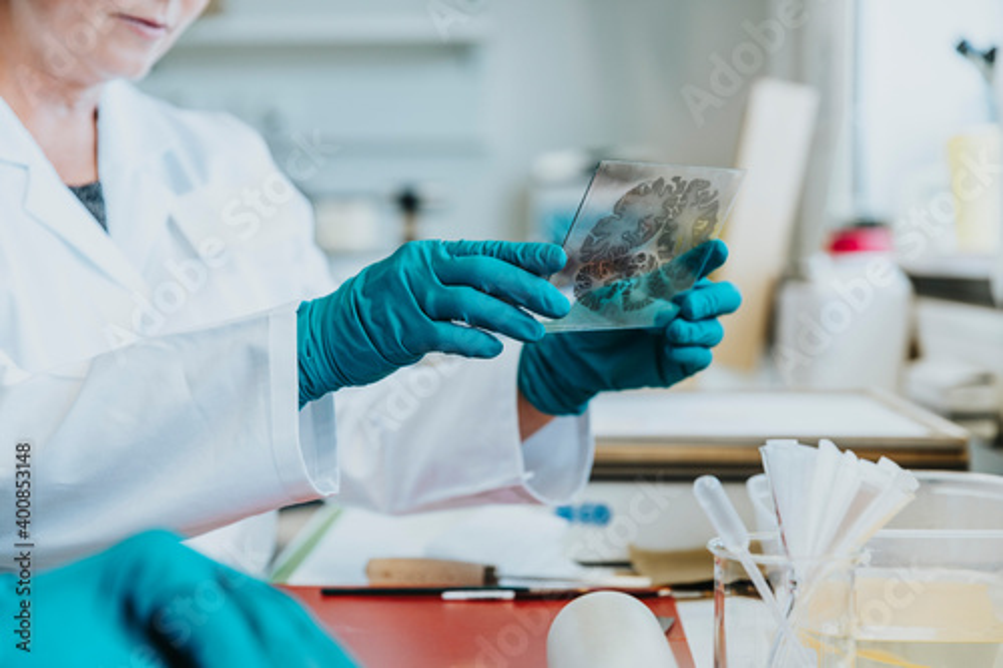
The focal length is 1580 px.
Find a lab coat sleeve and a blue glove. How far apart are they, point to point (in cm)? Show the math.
Lab coat sleeve: at (454, 440), depth ≈ 118.5 cm
Blue glove: at (426, 309), depth ≈ 97.4 cm
Gap across the image ≈ 9.5 cm
Depth gap = 118.5 - 97.4 = 21.1 cm
Distance = sqrt(gap across the image^2 + depth gap^2) = sqrt(9.5^2 + 21.1^2) = 23.1 cm
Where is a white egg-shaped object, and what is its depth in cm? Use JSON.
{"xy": [606, 634], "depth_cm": 85.8}
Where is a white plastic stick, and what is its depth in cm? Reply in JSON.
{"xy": [739, 544], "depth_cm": 87.8}
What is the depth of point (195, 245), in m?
1.230
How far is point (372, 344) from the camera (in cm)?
98.5
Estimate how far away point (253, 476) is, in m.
0.979
